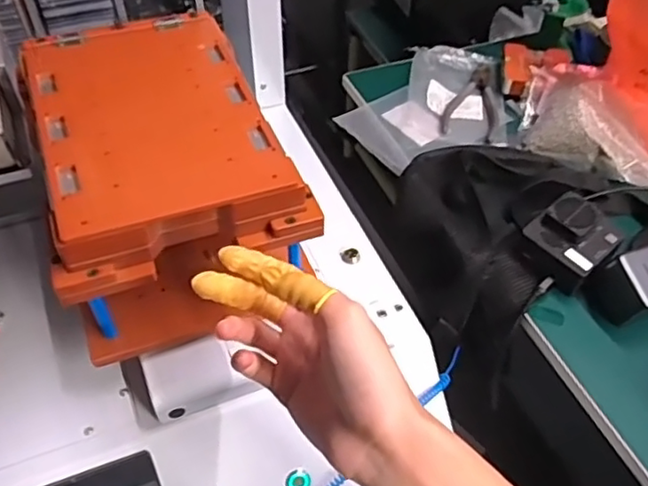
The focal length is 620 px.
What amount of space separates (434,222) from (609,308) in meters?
0.19

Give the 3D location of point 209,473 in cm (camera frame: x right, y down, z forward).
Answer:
(-9.3, 19.0, 50.0)

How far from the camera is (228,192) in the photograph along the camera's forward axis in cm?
43.8

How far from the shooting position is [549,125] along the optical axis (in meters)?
0.68

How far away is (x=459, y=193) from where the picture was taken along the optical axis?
61.6cm

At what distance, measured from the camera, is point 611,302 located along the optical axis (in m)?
0.54

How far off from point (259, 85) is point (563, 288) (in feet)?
1.37

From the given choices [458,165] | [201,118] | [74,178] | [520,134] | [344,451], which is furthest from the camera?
[520,134]

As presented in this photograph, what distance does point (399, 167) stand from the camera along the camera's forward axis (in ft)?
2.18

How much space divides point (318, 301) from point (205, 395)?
212mm

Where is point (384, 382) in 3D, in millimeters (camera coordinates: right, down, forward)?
(32, 73, 315)

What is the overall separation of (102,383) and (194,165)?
209 mm

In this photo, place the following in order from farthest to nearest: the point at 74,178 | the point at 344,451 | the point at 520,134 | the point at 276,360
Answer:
the point at 520,134
the point at 74,178
the point at 276,360
the point at 344,451

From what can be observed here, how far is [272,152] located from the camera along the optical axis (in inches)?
18.26

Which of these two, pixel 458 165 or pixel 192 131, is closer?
pixel 192 131

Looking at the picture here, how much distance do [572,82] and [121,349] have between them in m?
0.55

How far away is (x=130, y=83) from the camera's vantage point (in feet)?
1.72

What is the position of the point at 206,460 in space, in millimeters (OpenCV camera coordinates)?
(-96, 180, 500)

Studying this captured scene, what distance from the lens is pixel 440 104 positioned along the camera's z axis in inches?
28.95

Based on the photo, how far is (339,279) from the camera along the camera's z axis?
0.60 m

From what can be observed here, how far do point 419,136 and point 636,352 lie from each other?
0.32m

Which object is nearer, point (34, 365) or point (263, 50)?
point (34, 365)

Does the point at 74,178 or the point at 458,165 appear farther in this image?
the point at 458,165
